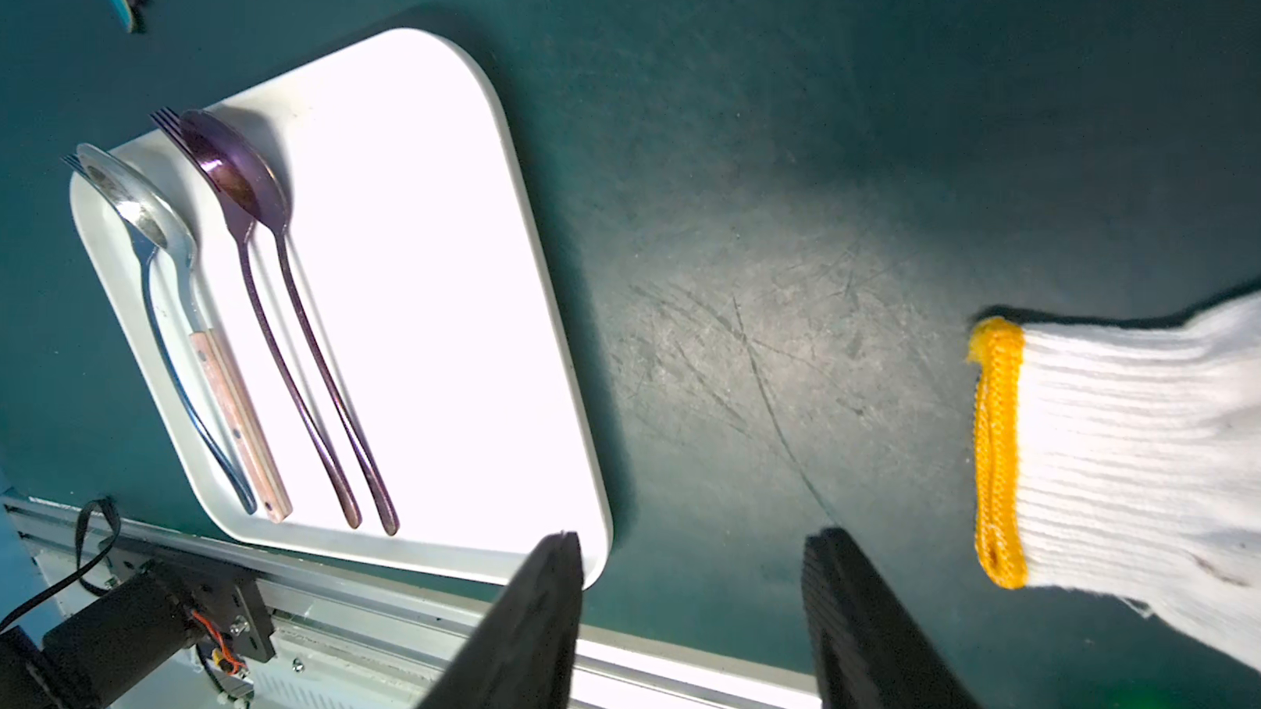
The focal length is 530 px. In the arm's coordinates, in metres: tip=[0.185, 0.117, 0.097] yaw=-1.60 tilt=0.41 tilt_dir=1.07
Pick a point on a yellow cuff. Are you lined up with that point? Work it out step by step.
Yellow cuff: at (997, 343)
Where the gripper would land: (794, 373)
Error right in the image ~ 0.055 m
Error up in the image ~ 0.022 m
Image right, in the arm's axes = (cos(yaw), sin(yaw)) = (cos(-1.60), sin(-1.60)) = (-0.029, -1.000)
Image up, in the arm's axes = (-sin(yaw), cos(yaw)) = (1.000, -0.029)
Move = error right * image right + error up * image up = 0.055 * (-0.029, -1.000) + 0.022 * (1.000, -0.029) = (0.020, -0.056) m
New position = tip + move = (0.185, 0.117) + (0.020, -0.056) = (0.205, 0.061) m
Length of the move = sqrt(0.020**2 + (-0.056)**2) = 0.059 m
Lined up (within 0.02 m)? 0.059 >= 0.02, so no
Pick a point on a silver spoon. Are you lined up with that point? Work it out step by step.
Silver spoon: at (128, 190)
Where the gripper would land: (794, 373)
Error right in the image ~ -0.331 m
Error up in the image ~ 0.043 m
Image right, in the arm's axes = (cos(yaw), sin(yaw)) = (cos(-1.60), sin(-1.60)) = (-0.029, -1.000)
Image up, in the arm's axes = (-sin(yaw), cos(yaw)) = (1.000, -0.029)
Move = error right * image right + error up * image up = -0.331 * (-0.029, -1.000) + 0.043 * (1.000, -0.029) = (0.053, 0.330) m
New position = tip + move = (0.185, 0.117) + (0.053, 0.330) = (0.238, 0.447) m
Length of the move = sqrt(0.053**2 + 0.330**2) = 0.334 m
Lined up (within 0.02 m)? 0.334 >= 0.02, so no
